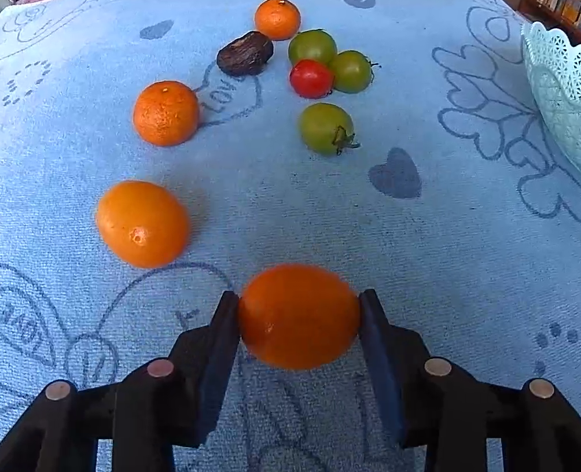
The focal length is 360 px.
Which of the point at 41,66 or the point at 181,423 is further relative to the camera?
the point at 41,66

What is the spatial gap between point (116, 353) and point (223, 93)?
175 millimetres

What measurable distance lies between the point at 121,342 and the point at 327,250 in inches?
4.02

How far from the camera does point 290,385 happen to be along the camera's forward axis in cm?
13.2

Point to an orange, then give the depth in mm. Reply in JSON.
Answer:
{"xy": [297, 315], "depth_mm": 107}

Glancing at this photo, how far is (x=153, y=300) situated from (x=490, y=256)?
16.6 cm

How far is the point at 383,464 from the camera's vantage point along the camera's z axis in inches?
4.53

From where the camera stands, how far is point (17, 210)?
16.2cm

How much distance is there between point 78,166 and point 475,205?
0.233 meters

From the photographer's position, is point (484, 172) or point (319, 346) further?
point (484, 172)

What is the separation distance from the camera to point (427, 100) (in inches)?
9.13

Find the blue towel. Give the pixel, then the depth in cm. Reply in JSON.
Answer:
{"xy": [475, 232], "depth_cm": 17.3}

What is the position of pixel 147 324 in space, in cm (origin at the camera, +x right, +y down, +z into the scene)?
(-6.1, 3.9, 14.1)

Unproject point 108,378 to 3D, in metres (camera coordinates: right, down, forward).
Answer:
(-0.076, 0.061, 0.126)

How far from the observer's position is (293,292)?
0.110 meters

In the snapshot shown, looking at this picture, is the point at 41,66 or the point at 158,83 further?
the point at 41,66

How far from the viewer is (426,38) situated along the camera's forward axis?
0.939 feet

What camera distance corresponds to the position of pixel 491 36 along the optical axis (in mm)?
309

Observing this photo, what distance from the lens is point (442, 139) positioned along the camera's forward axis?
0.210 meters
